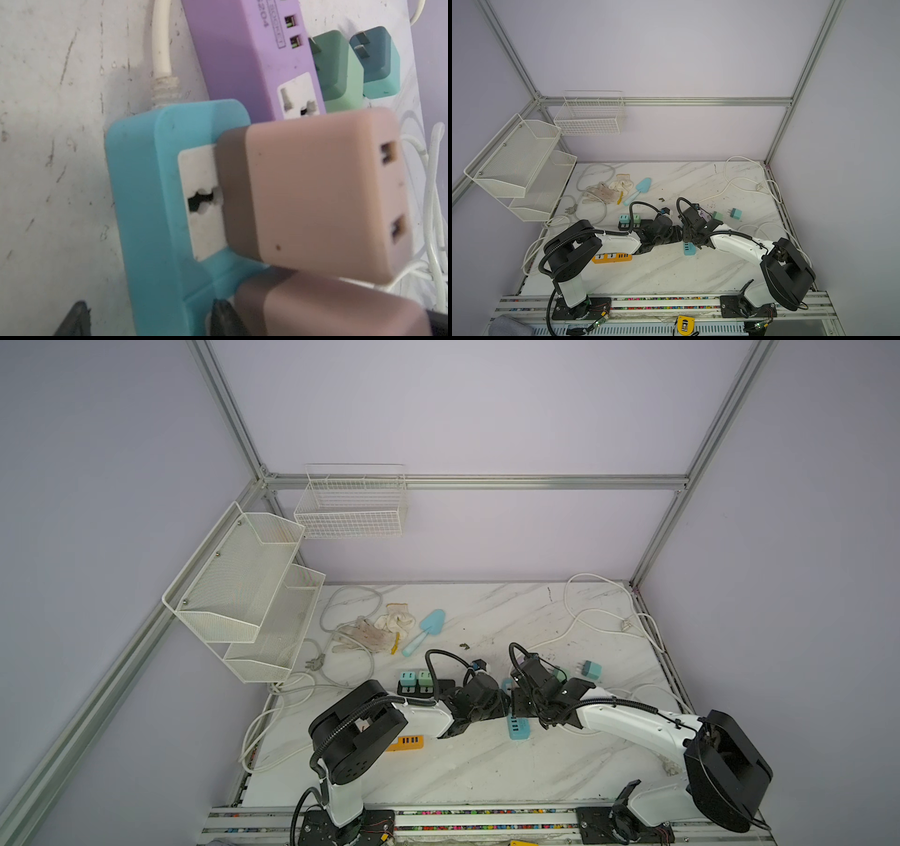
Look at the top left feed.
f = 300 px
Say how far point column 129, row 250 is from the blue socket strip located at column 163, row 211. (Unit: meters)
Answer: Best guess: 0.027 m.
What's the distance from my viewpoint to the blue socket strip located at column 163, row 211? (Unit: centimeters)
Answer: Around 9.1 cm.
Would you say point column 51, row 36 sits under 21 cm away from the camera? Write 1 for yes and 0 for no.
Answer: 1
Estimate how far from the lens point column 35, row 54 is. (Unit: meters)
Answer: Around 0.087 m.
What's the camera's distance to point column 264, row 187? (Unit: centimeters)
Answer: Roughly 9.7 cm.
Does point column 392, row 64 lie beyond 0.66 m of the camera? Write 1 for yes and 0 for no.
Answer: 0
